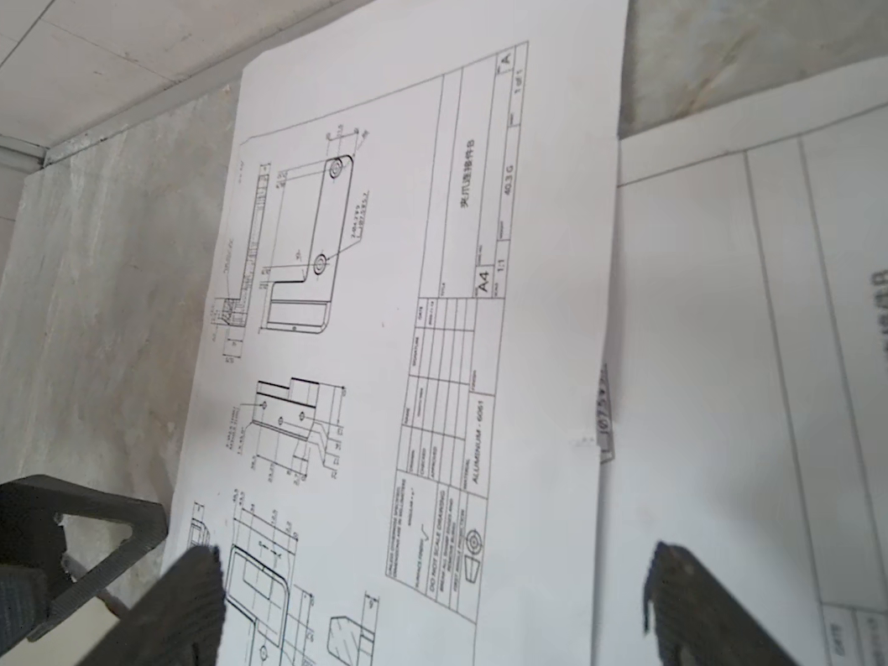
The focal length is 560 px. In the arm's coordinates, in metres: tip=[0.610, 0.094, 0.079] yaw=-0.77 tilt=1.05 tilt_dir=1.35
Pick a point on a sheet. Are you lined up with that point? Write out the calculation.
Sheet: at (390, 478)
Going straight down, the gripper lands at: (577, 548)
Error right in the image ≈ -0.063 m
Error up in the image ≈ 0.014 m
Image right, in the arm's axes = (cos(yaw), sin(yaw)) = (cos(-0.77), sin(-0.77)) = (0.718, -0.696)
Image up, in the arm's axes = (-sin(yaw), cos(yaw)) = (0.696, 0.718)
Move = error right × image right + error up × image up = -0.063 × (0.718, -0.696) + 0.014 × (0.696, 0.718) = (-0.035, 0.054) m
Target = tip + move = (0.610, 0.094) + (-0.035, 0.054) = (0.575, 0.148) m
Distance to move = √((-0.035)² + 0.054²) = 0.064 m
Lined up (within 0.02 m)? 0.064 ≥ 0.02, so no
